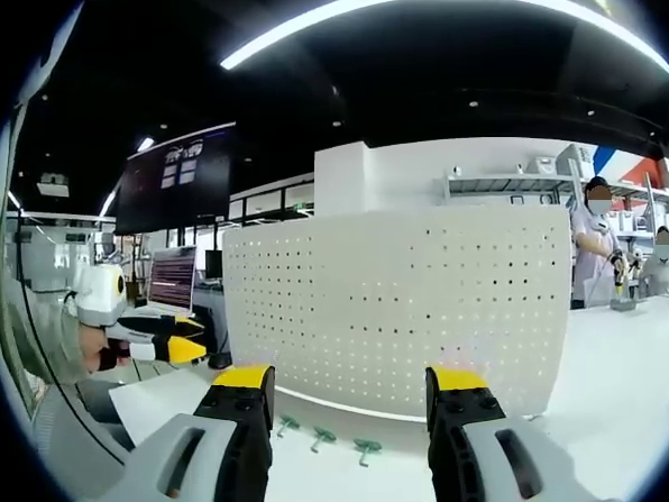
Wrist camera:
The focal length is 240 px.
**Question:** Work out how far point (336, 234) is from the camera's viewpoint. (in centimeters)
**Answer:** In camera coordinates, point (336, 234) has a depth of 40.4 cm.

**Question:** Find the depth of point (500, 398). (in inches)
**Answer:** Point (500, 398) sits 10.5 in from the camera.

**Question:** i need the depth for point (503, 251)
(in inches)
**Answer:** Along the camera's viewing axis, point (503, 251) is 11.1 in out.

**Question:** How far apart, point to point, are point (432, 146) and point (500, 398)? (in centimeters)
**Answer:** Between point (432, 146) and point (500, 398), the distance is 300.2 cm.

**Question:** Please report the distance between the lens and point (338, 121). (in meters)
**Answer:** Relative to the camera, point (338, 121) sits at a depth of 2.557 m.

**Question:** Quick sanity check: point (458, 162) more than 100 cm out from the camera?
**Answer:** yes

